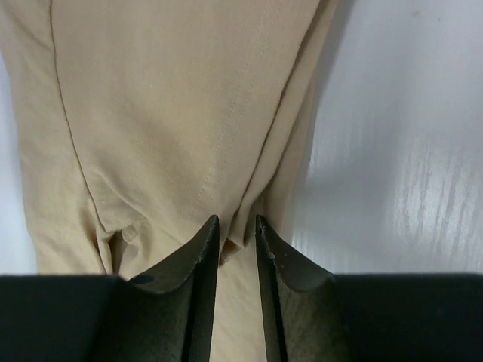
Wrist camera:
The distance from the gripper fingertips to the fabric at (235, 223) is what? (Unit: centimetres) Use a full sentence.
The separation between the fingertips and the fabric at (235, 223) measures 0.4cm.

